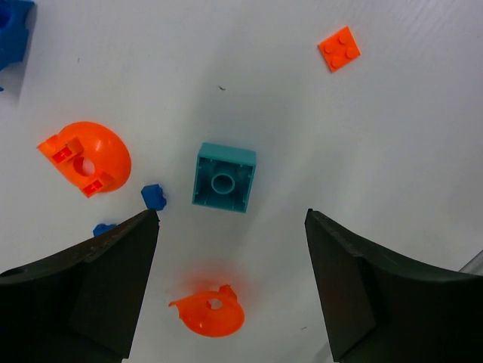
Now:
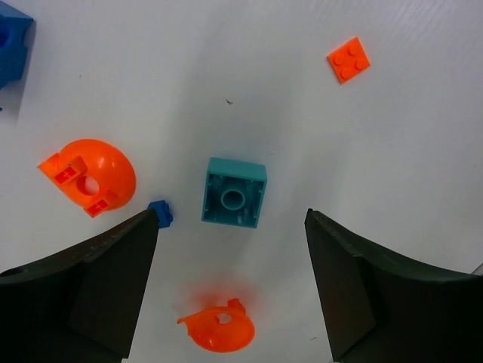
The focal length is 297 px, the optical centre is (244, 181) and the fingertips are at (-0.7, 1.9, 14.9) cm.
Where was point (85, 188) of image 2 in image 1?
[82, 169]
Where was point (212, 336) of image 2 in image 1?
[202, 321]
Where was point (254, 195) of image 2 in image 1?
[244, 180]
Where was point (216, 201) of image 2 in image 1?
[206, 185]
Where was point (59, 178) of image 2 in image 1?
[56, 158]
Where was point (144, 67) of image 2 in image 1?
[141, 53]
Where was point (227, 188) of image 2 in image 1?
[218, 172]
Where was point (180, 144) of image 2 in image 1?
[174, 129]
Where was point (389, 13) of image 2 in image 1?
[379, 4]
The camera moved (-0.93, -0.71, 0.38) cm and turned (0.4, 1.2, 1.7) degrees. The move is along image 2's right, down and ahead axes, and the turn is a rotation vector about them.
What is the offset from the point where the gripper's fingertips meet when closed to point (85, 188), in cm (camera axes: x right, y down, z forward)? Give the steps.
In image 1: (82, 169)
Lens distortion: small
Corrected for the turn = (82, 169) rotated by (-0.4, -1.2, -1.7) degrees = (74, 176)
Parallax in y = 176 - 188 = -12 px
Pixels from centre = 176 - 181 = -5 px
Depth = (focal length · move down - pixels from centre · move ahead) / parallax = (297 · (-0.71) - (-5) · 0.38) / (-12) = (-210.87 - (-1.9)) / (-12) = -208.97 / (-12) = 17.4 cm
Right of the camera = (x - centre x) · depth / focal length = (85 - 244) · 17.4 / 297 = -9.3 cm
Down from the camera = (y - centre y) · depth / focal length = (188 - 181) · 17.4 / 297 = 0.4 cm
From the fingertips = (right, down, depth) - fingertips = (-9.3, 0.4, 17.4) - (-0.7, 1.9, 14.9) = (-8.6, -1.5, 2.5) cm
Between the fingers? no
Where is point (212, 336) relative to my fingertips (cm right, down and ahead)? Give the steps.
In image 1: (202, 321)
Lens distortion: small
Corrected for the turn = (202, 321) rotated by (-0.4, -1.2, -1.7) degrees = (200, 325)
Parallax in x = 200 - 212 = -12 px
Pixels from centre = 200 - 244 = -44 px
Depth = (focal length · move right - pixels from centre · move ahead) / parallax = (297 · (-0.93) - (-44) · 0.38) / (-12) = (-276.21 - (-16.72)) / (-12) = -259.49 / (-12) = 21.6 cm
Right of the camera = (x - centre x) · depth / focal length = (212 - 244) · 21.6 / 297 = -2.3 cm
Down from the camera = (y - centre y) · depth / focal length = (336 - 181) · 21.6 / 297 = 11.3 cm
From the fingertips = (right, down, depth) - fingertips = (-2.3, 11.3, 21.6) - (-0.7, 1.9, 14.9) = (-1.6, 9.4, 6.7) cm
Between the fingers? no
